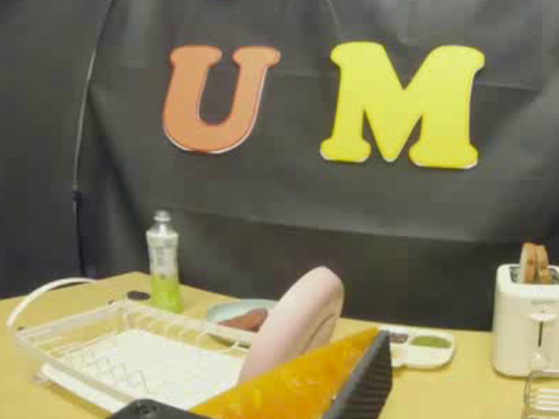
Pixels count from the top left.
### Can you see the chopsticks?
Nope.

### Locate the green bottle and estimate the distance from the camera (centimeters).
(164, 264), 84.4 centimeters

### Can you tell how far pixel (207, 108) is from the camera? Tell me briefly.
Looks like 111.6 centimeters.

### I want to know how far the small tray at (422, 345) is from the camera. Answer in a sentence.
The camera is 70.4 centimeters from the small tray at (422, 345).

